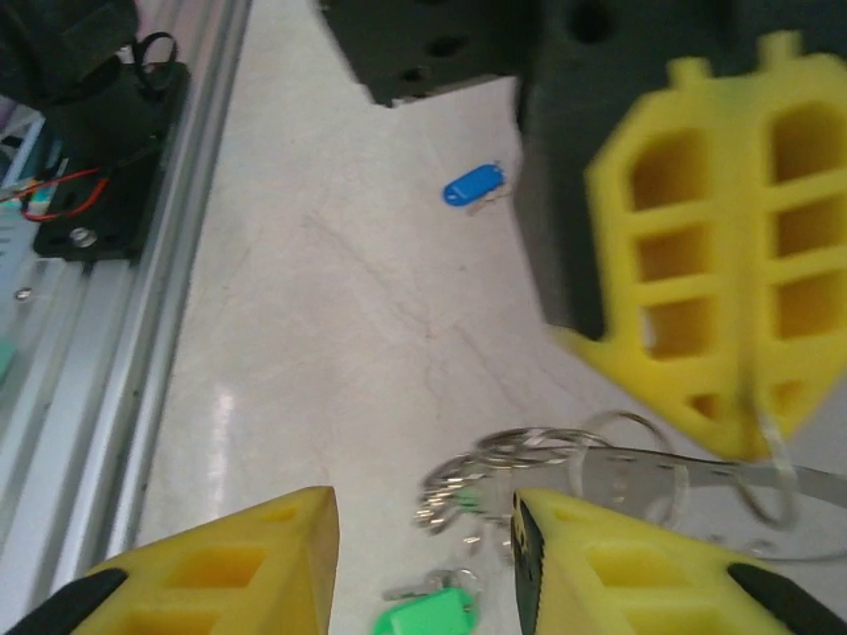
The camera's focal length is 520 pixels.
Q1. If a level laser beam moves downward across the image from its top, which of the blue key at (481, 181) or the green key at (445, 611) does it cross first?
A1. the blue key

Q2. If this photo were flipped upside down, would the blue key at (481, 181) appear below the green key at (445, 611)?
A2. yes

